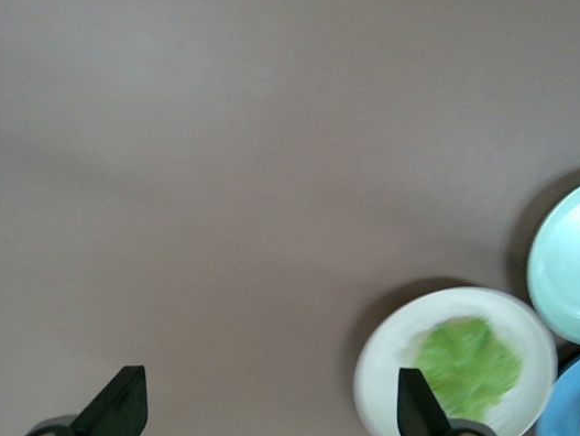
- Measure the straight-line distance from the lettuce seen at (470, 368) to point (485, 269). I need it in millimeters. Digits only.
= 113
- What is the distance between the camera and the lettuce seen at (470, 368)? I need it in millimeters. Digits only.
= 471
- depth from camera for point (57, 86)
I need it in millimeters. Digits only.
= 440
